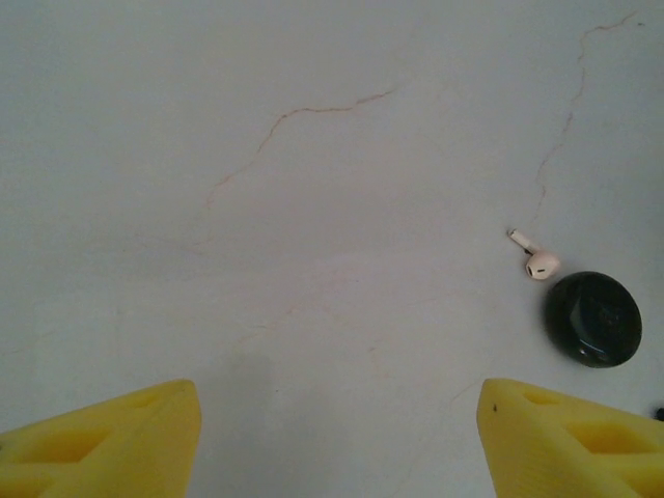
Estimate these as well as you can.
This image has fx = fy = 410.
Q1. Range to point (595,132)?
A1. 268 millimeters

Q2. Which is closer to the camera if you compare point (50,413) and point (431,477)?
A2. point (50,413)

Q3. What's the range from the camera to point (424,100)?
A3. 243 millimeters

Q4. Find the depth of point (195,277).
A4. 183 millimeters

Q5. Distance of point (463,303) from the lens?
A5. 208 millimeters

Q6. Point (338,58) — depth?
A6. 238 millimeters

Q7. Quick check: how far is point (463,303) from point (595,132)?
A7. 161 millimeters

